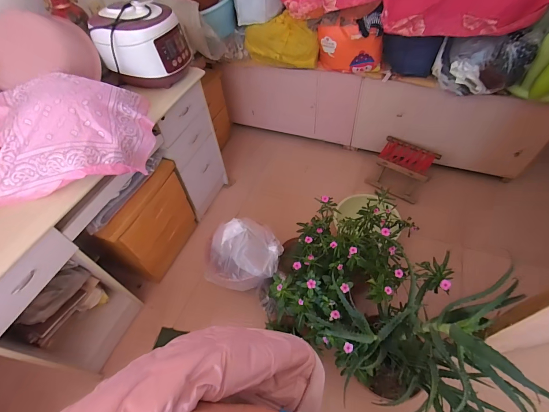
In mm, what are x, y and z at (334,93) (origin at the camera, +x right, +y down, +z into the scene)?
(349, -653, 1667)

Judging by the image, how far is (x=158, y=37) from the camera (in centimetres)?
102.4

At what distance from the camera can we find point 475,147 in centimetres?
158.2

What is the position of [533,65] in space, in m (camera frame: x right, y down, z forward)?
(1.083, -0.585, 1.198)

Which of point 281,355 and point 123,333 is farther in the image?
point 123,333

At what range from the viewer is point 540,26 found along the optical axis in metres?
1.112

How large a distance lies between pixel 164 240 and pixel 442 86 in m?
1.535

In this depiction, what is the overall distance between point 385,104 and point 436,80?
27.2cm

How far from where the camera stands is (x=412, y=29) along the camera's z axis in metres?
1.263

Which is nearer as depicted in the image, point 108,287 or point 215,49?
point 108,287

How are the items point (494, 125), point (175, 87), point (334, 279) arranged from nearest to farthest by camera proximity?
point (334, 279) < point (175, 87) < point (494, 125)

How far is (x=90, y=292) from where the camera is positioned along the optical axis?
1.187 meters

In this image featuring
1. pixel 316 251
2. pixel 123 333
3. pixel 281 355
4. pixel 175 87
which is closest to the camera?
pixel 281 355

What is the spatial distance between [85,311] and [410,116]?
187.6 cm

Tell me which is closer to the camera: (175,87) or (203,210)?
(175,87)

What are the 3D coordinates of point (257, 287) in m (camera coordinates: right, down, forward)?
(-0.076, 0.361, 1.278)

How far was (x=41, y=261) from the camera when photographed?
84.7 centimetres

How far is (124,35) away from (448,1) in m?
1.239

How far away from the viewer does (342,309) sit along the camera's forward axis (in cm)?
93.5

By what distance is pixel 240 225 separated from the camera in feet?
3.909

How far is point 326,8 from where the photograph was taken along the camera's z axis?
1.264 m

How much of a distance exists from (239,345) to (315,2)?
56.18 inches

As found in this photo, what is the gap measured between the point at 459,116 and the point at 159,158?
1.519 metres
